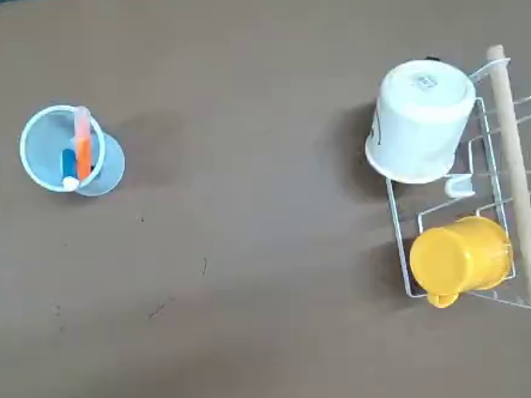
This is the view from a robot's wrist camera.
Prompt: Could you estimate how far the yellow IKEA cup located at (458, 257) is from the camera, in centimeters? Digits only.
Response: 42.4

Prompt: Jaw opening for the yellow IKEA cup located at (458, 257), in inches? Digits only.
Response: 2.6

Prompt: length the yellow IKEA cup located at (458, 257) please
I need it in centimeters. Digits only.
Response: 9.6

